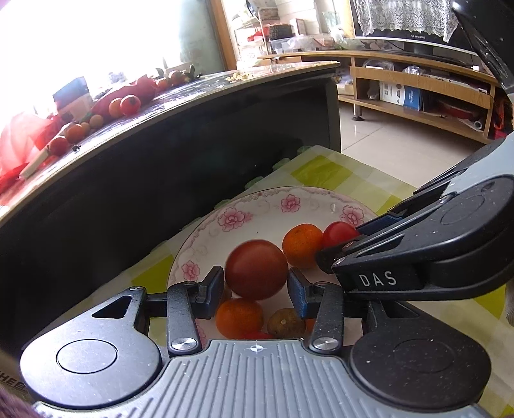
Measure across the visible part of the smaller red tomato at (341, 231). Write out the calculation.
Physical size ≈ 2.6 cm
Edge pixels: (322, 237), (355, 228)
Size in pixels = √((355 − 322)² + (237 − 228)²) = 34 px
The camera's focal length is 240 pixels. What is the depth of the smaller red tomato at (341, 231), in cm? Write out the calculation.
Distance = focal length × physical size ÷ size in pixels = 240 × 2.6 ÷ 34 = 18.4 cm
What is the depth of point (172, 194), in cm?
24.7
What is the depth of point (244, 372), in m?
0.05
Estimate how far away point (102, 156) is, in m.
0.17
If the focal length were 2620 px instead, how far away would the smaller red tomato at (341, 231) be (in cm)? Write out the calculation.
Distance = focal length × physical size ÷ size in pixels = 2620 × 2.6 ÷ 34 = 200.4 cm
